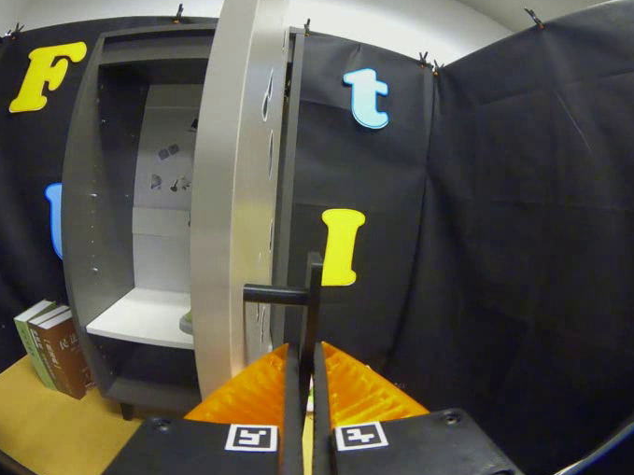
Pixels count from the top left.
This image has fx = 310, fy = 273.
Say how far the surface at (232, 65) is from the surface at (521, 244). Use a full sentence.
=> In the real scene, the surface at (232, 65) and the surface at (521, 244) are separated by 969mm, point to point.
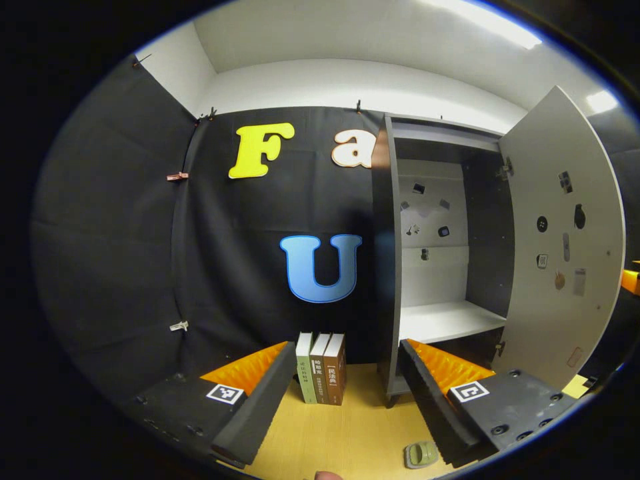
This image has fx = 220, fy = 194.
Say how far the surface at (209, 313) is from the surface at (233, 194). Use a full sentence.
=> In the real scene, the surface at (209, 313) and the surface at (233, 194) are separated by 570mm, point to point.
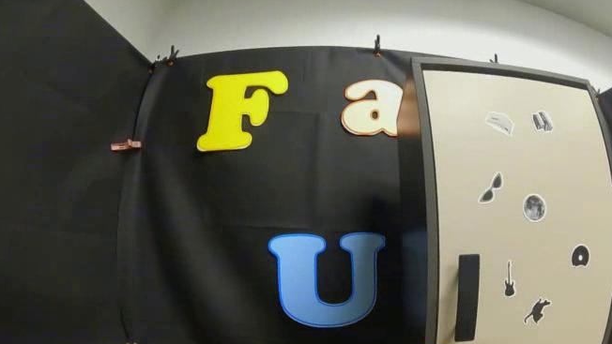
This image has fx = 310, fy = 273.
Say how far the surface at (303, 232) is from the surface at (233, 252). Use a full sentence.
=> In the real scene, the surface at (303, 232) and the surface at (233, 252) are separated by 215mm, point to point.
